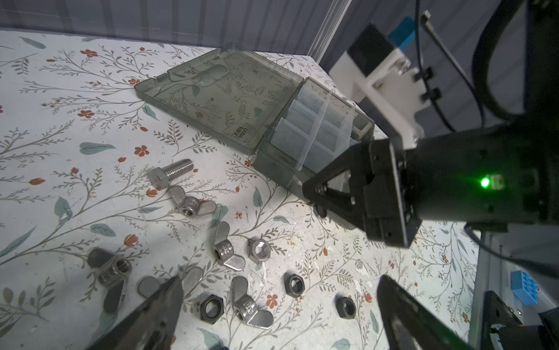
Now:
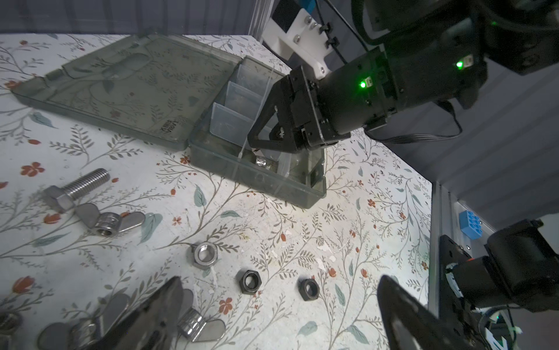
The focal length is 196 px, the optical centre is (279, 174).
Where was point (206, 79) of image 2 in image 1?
[269, 93]
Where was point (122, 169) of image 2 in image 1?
[201, 162]
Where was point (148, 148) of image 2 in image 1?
[221, 148]
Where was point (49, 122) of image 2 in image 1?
[154, 115]
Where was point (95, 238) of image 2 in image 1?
[179, 215]
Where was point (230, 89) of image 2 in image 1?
[292, 106]
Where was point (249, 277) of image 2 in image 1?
[294, 281]
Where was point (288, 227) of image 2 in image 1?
[330, 243]
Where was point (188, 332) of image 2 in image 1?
[243, 314]
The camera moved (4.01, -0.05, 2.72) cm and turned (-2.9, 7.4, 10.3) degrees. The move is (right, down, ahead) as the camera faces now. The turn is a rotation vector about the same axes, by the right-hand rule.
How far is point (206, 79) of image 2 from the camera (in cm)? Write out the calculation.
Same point in image 1: (269, 93)
Lens distortion: small, but non-square pixels can throw off triangulation
Depth by eye ≈ 40.9 cm
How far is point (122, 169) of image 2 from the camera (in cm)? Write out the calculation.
Same point in image 1: (201, 162)
Lens distortion: small
With the camera's turn undone = (201, 162) rotated by (2.9, -7.4, -10.3) degrees = (168, 168)
Shift in x = 168 − 122 = 46 px
Pixels from centre = 168 − 279 = -111 px
Depth = (focal length × move right − pixels from centre × move ahead) ÷ shift = (196 × 4.01 − (-111) × 2.72) ÷ 46 = (785.96 − (-301.92)) ÷ 46 = 1087.88 ÷ 46 = 23.6 cm
